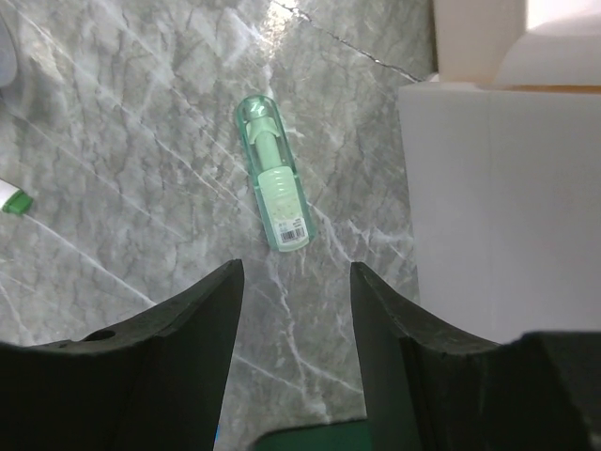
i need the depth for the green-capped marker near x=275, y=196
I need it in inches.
It's about 7.8 inches away.
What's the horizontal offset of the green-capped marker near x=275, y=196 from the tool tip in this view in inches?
I'd say 0.5 inches left.
